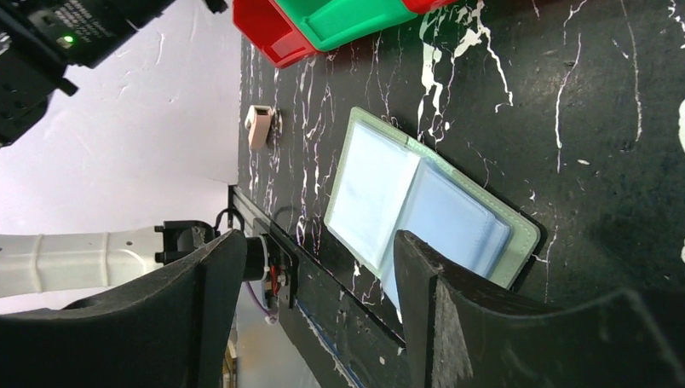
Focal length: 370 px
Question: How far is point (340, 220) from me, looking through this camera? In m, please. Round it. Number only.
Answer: 0.28

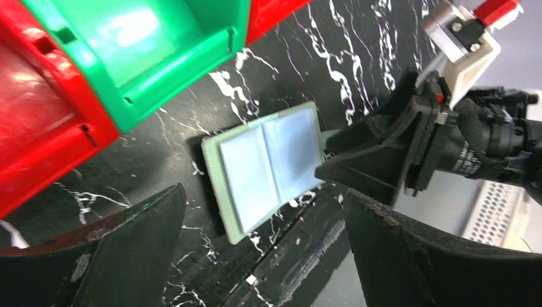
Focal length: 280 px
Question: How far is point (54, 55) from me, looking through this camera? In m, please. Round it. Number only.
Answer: 0.12

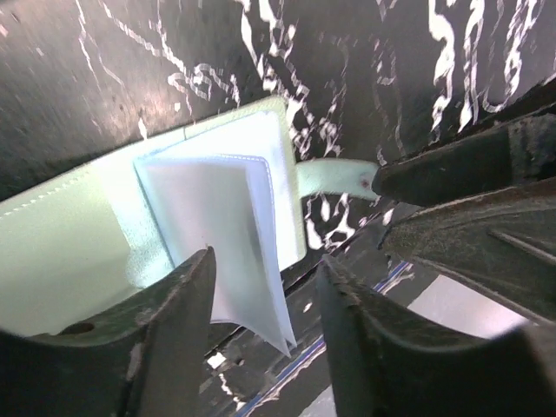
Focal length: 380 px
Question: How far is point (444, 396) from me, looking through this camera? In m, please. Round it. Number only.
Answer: 0.05

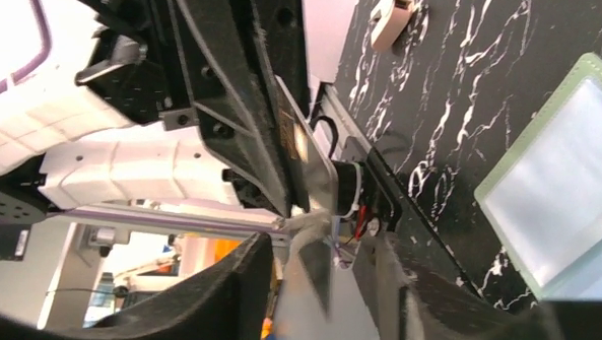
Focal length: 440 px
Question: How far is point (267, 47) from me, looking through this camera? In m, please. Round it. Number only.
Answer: 0.18

